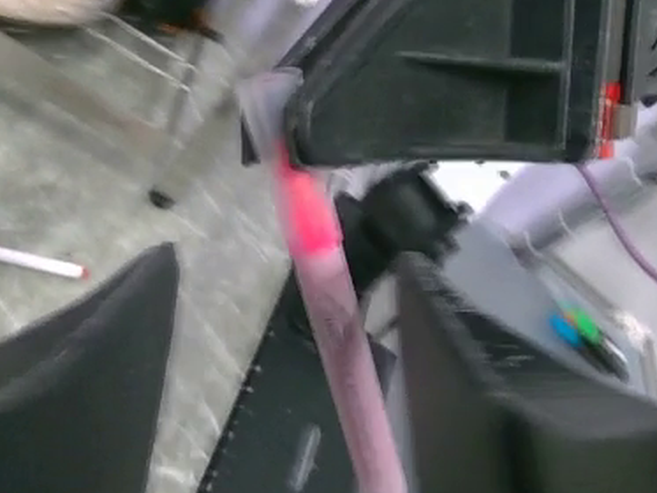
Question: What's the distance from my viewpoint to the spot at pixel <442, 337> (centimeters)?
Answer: roughly 9.6 centimeters

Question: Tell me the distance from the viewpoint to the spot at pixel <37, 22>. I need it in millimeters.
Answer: roughly 498 millimeters

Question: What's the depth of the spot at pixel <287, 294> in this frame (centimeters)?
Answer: roughly 61.0 centimeters

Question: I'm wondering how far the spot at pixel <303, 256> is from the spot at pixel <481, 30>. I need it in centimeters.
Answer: roughly 7.0 centimeters

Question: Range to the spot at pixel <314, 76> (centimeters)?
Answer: roughly 13.4 centimeters

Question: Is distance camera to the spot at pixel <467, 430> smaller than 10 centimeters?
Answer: yes

